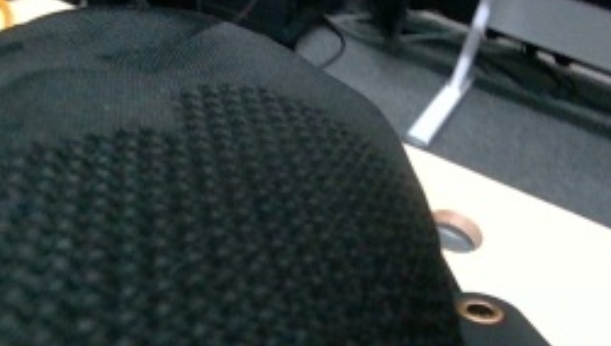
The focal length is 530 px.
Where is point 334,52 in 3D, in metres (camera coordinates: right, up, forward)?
(0.104, 0.427, 1.913)

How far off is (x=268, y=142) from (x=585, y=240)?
454mm

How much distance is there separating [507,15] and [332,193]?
1.701m

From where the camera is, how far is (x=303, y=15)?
188.6cm

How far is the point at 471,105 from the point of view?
5.813 feet

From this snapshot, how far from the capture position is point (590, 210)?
1.451 metres

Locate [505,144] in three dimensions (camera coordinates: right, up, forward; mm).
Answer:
(609, 84, 1625)

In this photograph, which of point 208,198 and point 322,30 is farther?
point 322,30

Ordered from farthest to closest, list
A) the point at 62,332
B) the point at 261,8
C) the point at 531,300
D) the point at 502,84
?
the point at 502,84 > the point at 261,8 > the point at 531,300 > the point at 62,332

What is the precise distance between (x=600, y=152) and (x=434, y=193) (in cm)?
146.1

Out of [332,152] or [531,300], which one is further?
[531,300]

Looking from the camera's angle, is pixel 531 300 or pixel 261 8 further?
pixel 261 8

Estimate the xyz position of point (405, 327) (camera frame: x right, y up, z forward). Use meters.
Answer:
(0.012, -0.019, 0.063)

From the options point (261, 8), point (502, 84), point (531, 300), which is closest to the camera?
point (531, 300)

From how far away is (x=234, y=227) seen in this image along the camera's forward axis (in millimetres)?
60

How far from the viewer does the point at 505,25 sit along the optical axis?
1612 millimetres

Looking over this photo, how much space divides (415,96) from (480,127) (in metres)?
0.237

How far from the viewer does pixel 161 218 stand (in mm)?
58

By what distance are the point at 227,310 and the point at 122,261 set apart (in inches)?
0.47

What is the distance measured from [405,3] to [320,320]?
5.843ft

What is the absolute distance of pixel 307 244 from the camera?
0.202ft

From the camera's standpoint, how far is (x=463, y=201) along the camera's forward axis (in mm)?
464

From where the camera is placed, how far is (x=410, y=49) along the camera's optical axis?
2.007m
